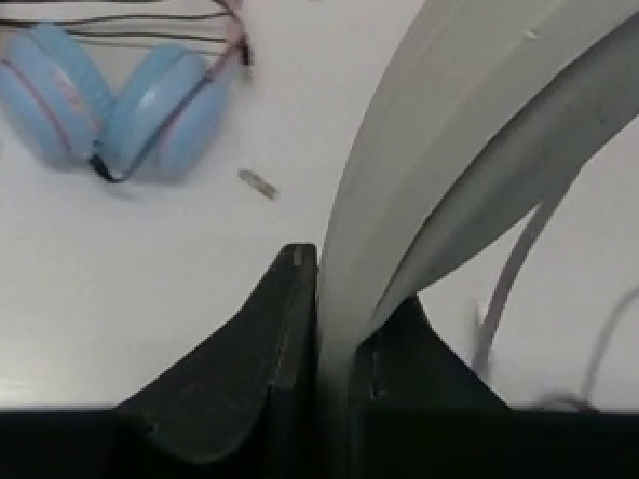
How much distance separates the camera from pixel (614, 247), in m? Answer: 0.701 meters
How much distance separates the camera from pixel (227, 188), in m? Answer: 0.612 meters
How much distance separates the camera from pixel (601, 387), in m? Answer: 0.665 meters
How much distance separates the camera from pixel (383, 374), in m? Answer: 0.090 meters
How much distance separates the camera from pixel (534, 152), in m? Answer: 0.095 meters
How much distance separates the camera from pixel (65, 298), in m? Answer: 0.561 meters
